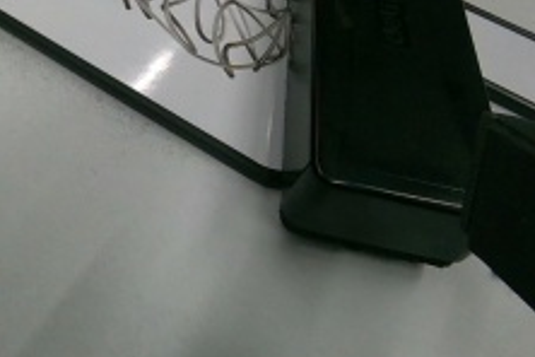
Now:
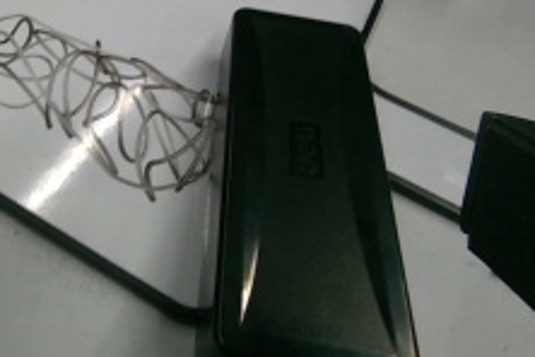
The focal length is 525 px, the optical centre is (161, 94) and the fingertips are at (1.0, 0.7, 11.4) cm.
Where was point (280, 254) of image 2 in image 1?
[371, 106]
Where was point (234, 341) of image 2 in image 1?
[334, 173]
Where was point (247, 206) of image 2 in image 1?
[337, 64]
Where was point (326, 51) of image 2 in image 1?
out of view
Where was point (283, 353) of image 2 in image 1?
[378, 187]
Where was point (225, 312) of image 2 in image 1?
[322, 149]
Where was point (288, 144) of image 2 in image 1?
[374, 17]
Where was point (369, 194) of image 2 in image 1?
[456, 63]
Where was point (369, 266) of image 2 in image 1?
[459, 121]
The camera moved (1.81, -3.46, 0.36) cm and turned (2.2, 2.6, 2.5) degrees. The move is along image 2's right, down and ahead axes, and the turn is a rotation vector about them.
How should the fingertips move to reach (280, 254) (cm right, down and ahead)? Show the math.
Same point in image 1: (371, 106)
Lens distortion: small
Without the rotation = (371, 106) rotated by (-2.2, -2.6, -2.5) degrees = (345, 117)
Disparity in y = 117 − 254 = -137 px
Pixels from centre = 117 − 94 = 23 px
Depth = (focal length × move down − pixels from centre × move ahead) ÷ disparity = (525 × (-3.46) − 23 × 0.36) ÷ (-137) = (-1816.5 − 8.28) ÷ (-137) = -1824.78 ÷ (-137) = 13.3 cm
Right of the camera = (x − centre x) × depth ÷ focal length = (280 − 161) × 13.3 ÷ 525 = 3.0 cm
Down from the camera = (y − centre y) × depth ÷ focal length = (254 − 94) × 13.3 ÷ 525 = 4.1 cm
Offset = (right, down, depth) − fingertips = (3.0, 4.1, 13.3) − (1.0, 0.7, 11.4) = (2.0, 3.4, 1.9) cm
Between the fingers? no
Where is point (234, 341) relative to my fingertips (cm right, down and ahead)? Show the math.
Same point in image 1: (334, 173)
Lens distortion: small
Without the rotation = (334, 173) rotated by (-2.2, -2.6, -2.5) degrees = (313, 185)
Disparity in y = 185 − 341 = -156 px
Pixels from centre = 185 − 94 = 91 px
Depth = (focal length × move down − pixels from centre × move ahead) ÷ disparity = (525 × (-3.46) − 91 × 0.36) ÷ (-156) = (-1816.5 − 32.76) ÷ (-156) = -1849.26 ÷ (-156) = 11.9 cm
Right of the camera = (x − centre x) × depth ÷ focal length = (234 − 161) × 11.9 ÷ 525 = 1.7 cm
Down from the camera = (y − centre y) × depth ÷ focal length = (341 − 94) × 11.9 ÷ 525 = 5.6 cm
Offset = (right, down, depth) − fingertips = (1.7, 5.6, 11.9) − (1.0, 0.7, 11.4) = (0.7, 4.9, 0.5) cm
Between the fingers? no
